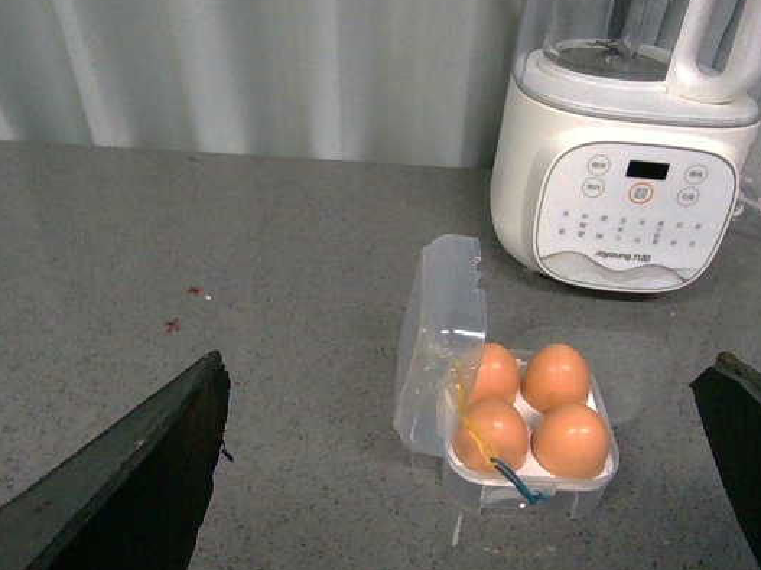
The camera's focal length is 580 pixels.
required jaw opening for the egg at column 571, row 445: 4.1cm
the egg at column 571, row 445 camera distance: 31.2cm
